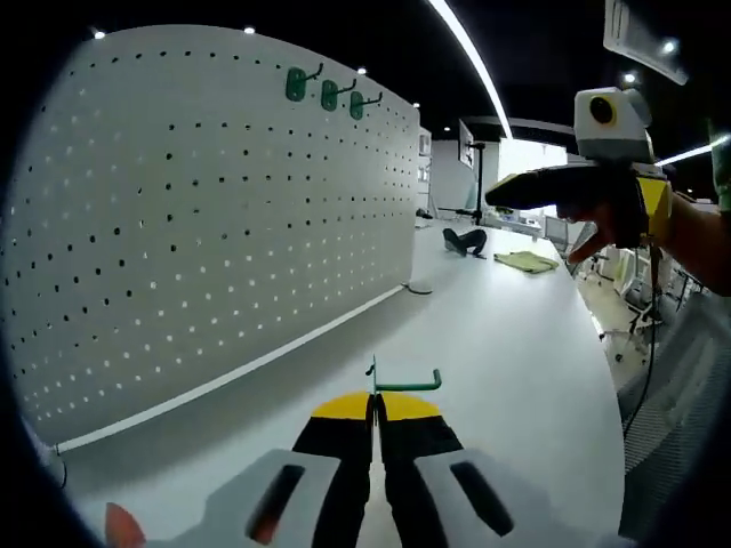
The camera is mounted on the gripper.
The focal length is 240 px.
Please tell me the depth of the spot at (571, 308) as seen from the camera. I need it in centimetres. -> 40.9
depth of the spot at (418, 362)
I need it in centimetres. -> 27.8
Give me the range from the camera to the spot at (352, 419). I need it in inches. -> 3.0
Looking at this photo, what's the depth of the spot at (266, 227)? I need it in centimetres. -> 22.5
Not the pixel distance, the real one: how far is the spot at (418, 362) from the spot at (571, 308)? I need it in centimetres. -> 42.3
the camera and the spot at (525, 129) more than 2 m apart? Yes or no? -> yes
